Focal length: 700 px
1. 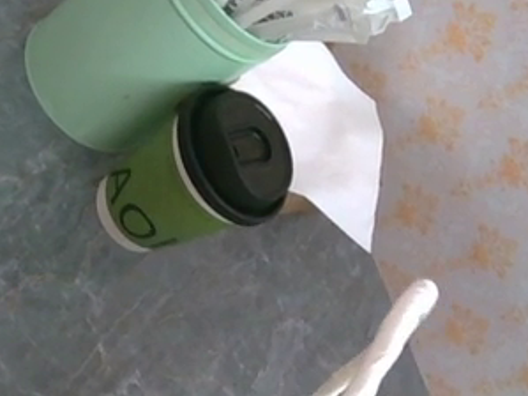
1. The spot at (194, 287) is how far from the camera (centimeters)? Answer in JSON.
{"answer_cm": 52.1}
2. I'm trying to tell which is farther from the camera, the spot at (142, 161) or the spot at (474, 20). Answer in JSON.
{"answer": "spot at (474, 20)"}
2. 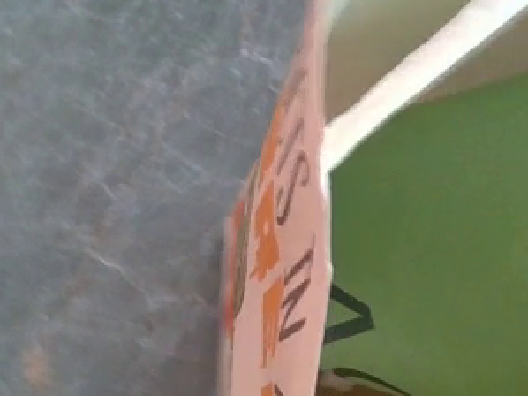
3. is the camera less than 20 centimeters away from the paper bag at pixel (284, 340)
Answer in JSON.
{"answer": true}
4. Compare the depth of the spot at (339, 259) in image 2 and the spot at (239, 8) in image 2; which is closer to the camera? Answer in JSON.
{"answer": "spot at (339, 259) in image 2"}
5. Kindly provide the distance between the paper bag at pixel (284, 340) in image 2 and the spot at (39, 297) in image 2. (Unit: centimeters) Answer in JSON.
{"answer_cm": 26.5}
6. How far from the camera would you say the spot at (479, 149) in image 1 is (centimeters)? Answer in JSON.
{"answer_cm": 71.1}
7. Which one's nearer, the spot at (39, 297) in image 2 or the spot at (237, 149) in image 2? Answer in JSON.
{"answer": "spot at (39, 297) in image 2"}
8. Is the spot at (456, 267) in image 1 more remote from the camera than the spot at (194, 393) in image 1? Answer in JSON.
{"answer": true}
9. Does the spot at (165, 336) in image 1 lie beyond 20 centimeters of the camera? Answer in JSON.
{"answer": true}
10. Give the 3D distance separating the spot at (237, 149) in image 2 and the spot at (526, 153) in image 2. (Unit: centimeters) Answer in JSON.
{"answer_cm": 27.4}
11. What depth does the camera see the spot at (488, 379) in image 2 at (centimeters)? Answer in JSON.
{"answer_cm": 12.0}
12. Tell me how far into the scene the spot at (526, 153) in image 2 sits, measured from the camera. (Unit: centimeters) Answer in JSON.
{"answer_cm": 11.5}
